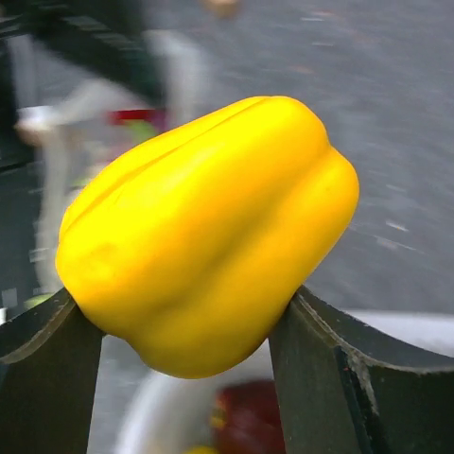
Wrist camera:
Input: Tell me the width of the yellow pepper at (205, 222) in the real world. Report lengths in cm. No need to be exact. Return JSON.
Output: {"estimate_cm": 8}
